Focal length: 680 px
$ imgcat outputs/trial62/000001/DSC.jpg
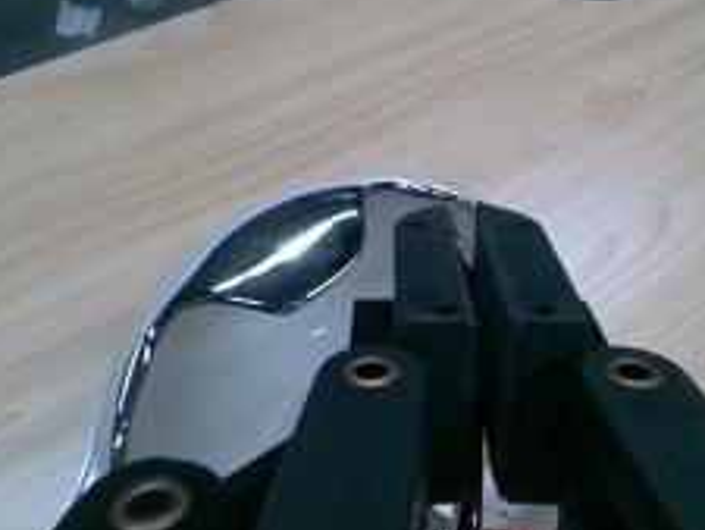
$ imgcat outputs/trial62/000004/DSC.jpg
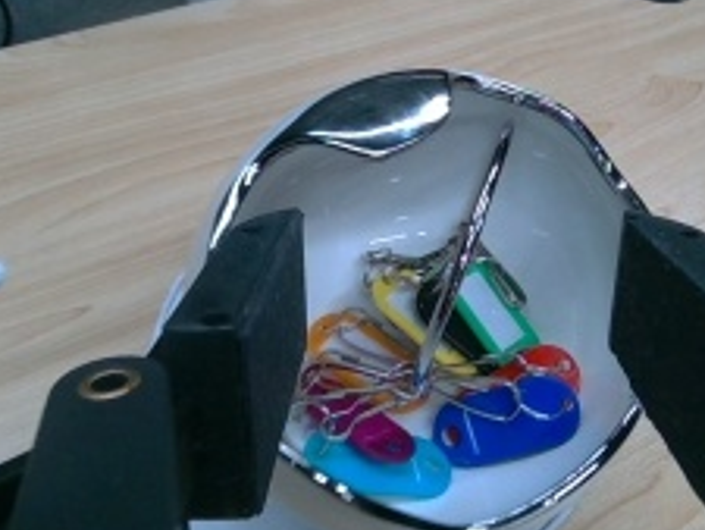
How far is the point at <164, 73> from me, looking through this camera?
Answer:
35.5 cm.
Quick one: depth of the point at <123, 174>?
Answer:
Maybe 31.7 cm.
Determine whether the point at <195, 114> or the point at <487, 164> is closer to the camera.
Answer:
The point at <487, 164>, it seems.
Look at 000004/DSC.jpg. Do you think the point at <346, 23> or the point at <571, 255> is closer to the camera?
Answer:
The closer one is the point at <571, 255>.
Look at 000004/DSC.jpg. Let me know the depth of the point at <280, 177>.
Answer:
Approximately 18.4 cm.
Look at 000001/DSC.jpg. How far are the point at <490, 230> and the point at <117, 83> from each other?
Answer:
Best guess: 29.8 cm.
